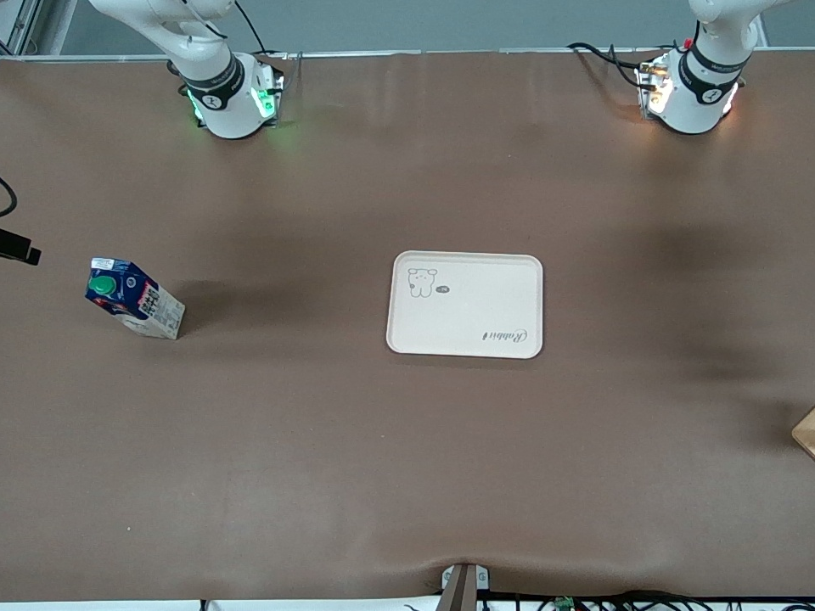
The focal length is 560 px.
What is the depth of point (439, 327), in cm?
111.8
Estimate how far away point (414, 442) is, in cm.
104.2
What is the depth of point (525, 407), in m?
1.059
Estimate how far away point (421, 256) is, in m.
1.169
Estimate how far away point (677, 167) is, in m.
1.236
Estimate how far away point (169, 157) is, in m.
1.263
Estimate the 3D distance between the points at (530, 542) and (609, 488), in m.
0.172
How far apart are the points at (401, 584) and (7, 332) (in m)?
0.936
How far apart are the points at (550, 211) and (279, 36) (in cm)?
181.4
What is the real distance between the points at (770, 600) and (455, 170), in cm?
100.0
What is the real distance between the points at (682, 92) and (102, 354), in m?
1.306
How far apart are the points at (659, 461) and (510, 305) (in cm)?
40.0
